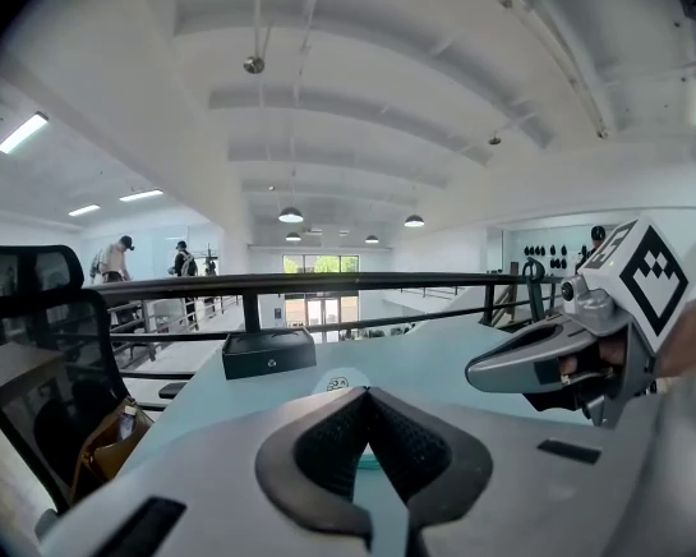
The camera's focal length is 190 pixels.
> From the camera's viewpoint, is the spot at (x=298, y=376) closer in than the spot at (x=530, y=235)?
Yes.
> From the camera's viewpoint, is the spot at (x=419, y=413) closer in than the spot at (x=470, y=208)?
Yes.
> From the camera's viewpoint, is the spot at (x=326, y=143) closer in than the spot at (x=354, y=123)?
No.
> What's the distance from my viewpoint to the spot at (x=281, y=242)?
21.6ft.
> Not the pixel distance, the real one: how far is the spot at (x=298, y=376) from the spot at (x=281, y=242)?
21.9ft.
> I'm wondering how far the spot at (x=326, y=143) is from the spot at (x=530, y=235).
19.1ft.
